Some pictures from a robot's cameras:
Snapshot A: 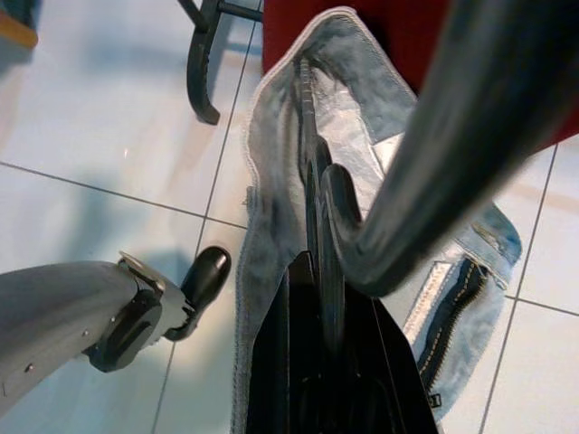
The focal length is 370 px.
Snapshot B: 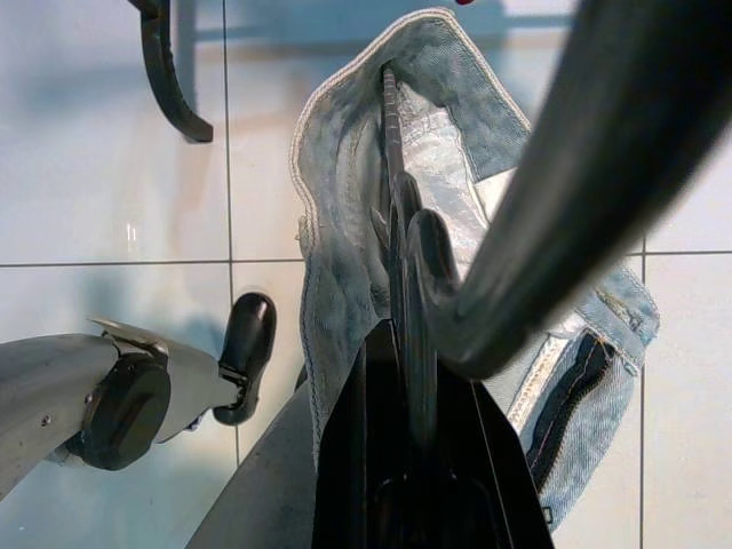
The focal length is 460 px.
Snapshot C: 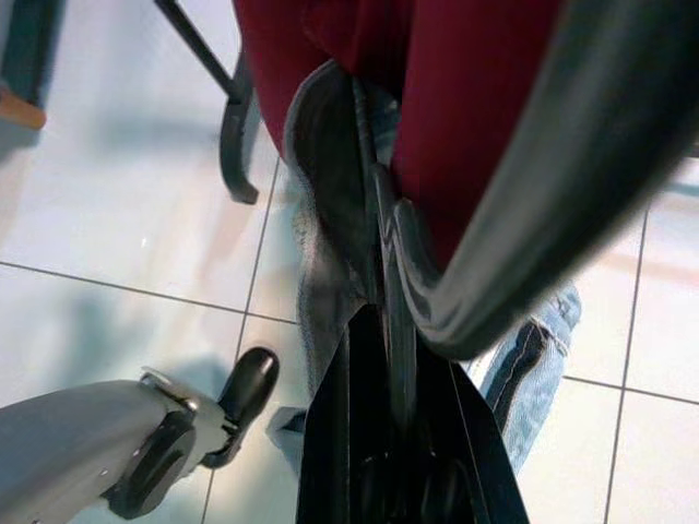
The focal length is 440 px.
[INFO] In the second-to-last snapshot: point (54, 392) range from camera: 0.269 m
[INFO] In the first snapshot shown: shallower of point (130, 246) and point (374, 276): point (374, 276)
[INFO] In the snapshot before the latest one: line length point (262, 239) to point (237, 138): 0.145 m
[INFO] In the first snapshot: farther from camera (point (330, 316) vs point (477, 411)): point (477, 411)
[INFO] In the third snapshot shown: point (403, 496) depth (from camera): 0.065 m
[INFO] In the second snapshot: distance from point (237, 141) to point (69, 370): 0.426 m
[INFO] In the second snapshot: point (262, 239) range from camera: 0.640 m
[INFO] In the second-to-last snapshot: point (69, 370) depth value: 0.285 m
